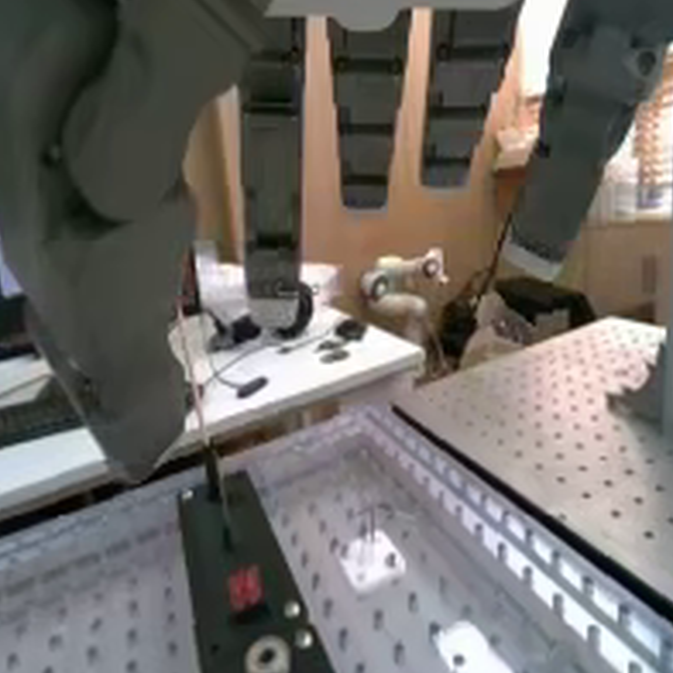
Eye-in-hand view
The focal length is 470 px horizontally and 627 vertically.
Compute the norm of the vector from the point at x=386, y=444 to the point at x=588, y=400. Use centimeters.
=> roughly 22.5 cm
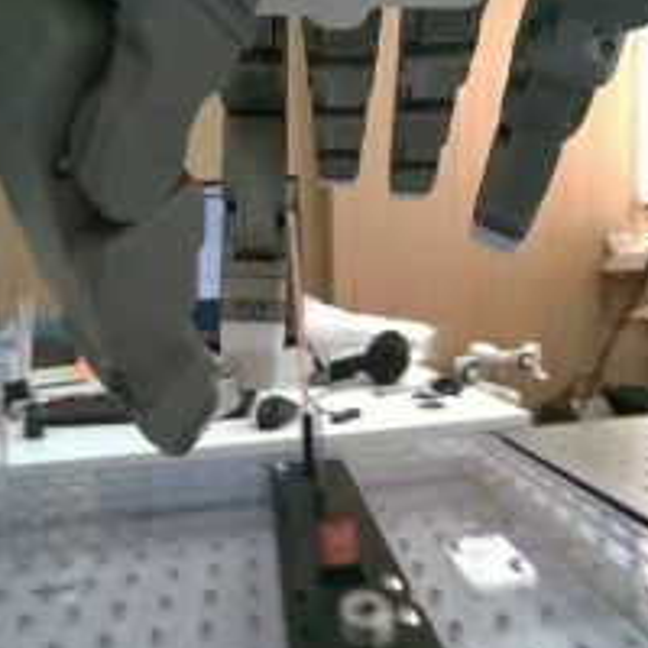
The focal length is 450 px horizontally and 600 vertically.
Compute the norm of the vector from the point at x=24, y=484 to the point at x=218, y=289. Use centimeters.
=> roughly 69.9 cm
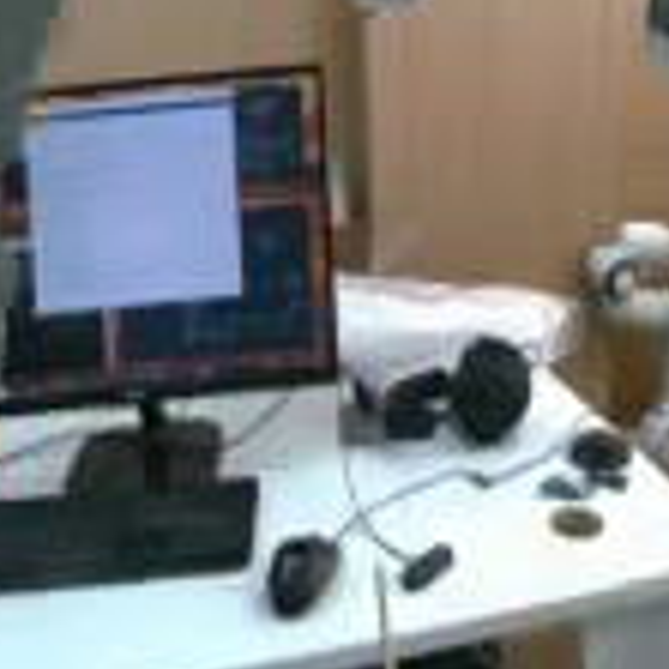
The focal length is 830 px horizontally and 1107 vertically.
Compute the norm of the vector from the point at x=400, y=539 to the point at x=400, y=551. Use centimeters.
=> roughly 2.3 cm
